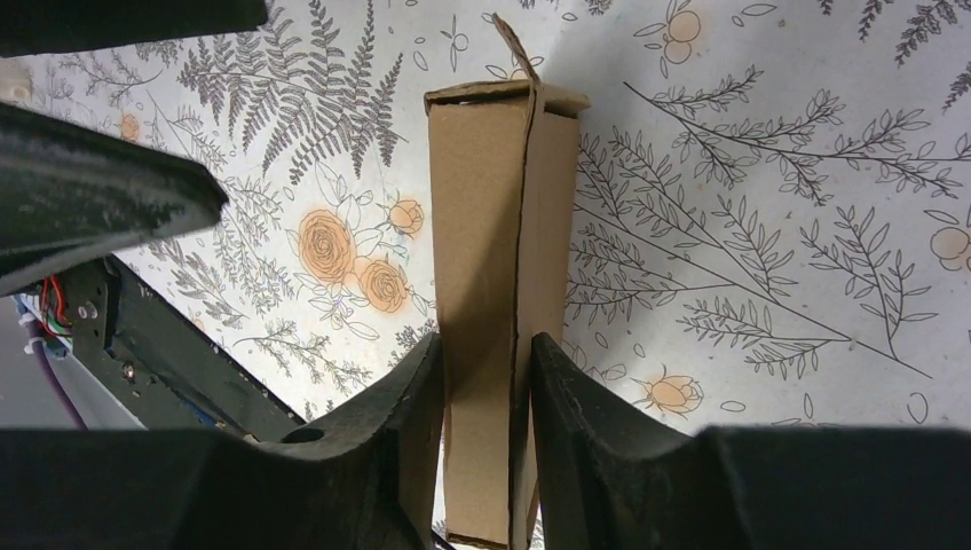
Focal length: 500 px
[INFO] end effector tip to the small brown kraft cardboard box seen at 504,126 distance: 65 mm
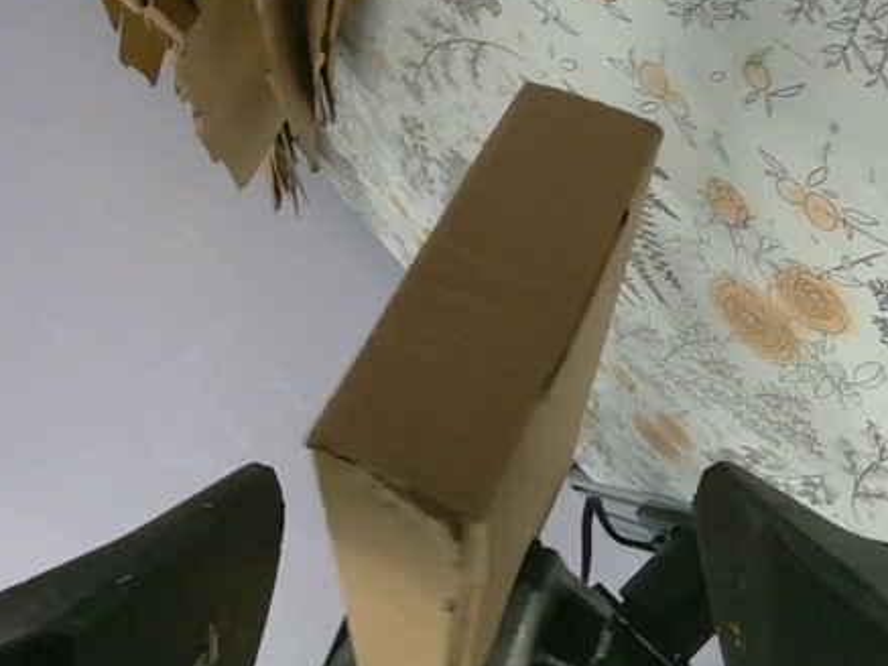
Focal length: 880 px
[INFO] end effector tip to the small brown kraft cardboard box seen at 446,431 distance: 34 mm
